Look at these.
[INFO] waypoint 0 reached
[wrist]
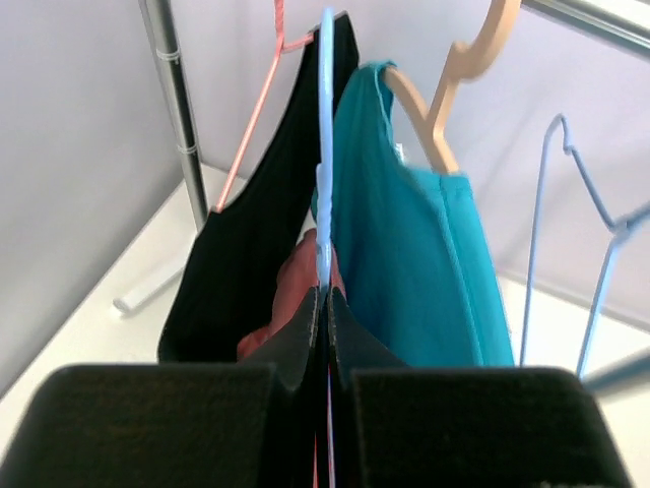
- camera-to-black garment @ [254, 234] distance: 0.350 metres
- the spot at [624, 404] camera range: 0.643 metres
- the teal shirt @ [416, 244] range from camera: 0.253 metres
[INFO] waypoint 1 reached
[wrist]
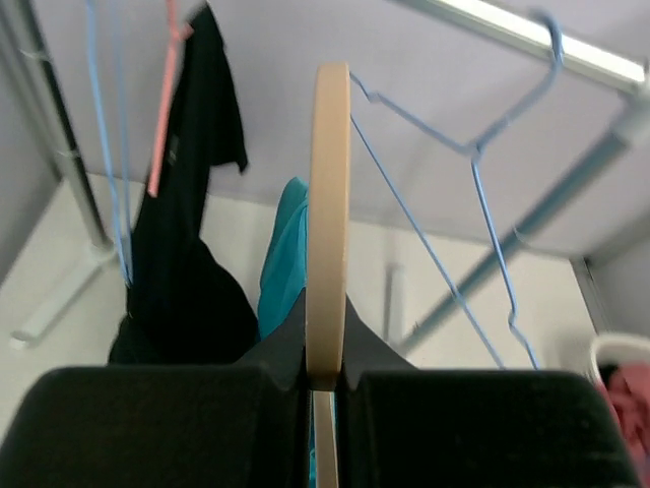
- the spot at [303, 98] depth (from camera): 0.625 metres
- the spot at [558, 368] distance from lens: 0.766 metres
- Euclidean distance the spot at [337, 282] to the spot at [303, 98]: 0.601 metres
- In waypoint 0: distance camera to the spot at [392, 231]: 0.301 metres
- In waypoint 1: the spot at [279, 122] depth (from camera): 0.665 metres
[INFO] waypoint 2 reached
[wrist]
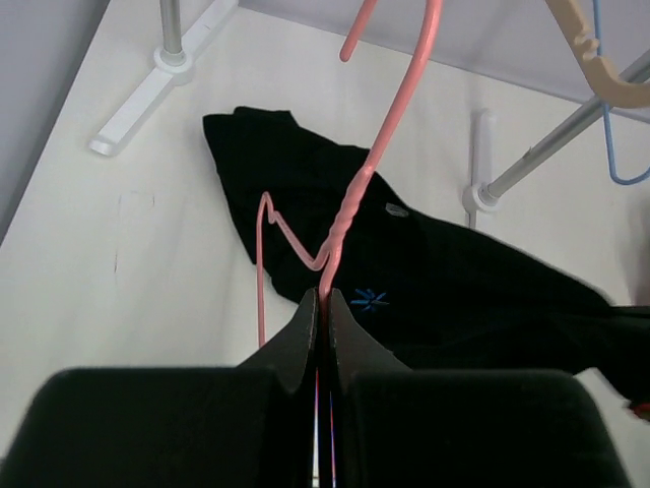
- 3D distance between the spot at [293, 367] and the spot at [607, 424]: 0.686 metres
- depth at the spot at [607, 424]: 0.572 metres
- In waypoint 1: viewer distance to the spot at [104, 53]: 0.571 metres
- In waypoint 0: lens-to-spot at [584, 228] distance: 0.614 metres
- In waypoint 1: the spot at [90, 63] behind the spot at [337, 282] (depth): 0.507 metres
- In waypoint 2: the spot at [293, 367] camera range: 0.077 metres
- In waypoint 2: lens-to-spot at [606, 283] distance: 0.665 metres
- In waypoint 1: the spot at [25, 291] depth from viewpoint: 0.615 metres
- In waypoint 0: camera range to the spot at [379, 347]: 0.090 metres
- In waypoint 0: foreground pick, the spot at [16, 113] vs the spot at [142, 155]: The spot at [16, 113]
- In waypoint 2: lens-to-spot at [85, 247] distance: 0.487 metres
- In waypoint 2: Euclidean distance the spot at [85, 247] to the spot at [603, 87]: 0.559 metres
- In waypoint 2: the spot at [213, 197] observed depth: 0.548 metres
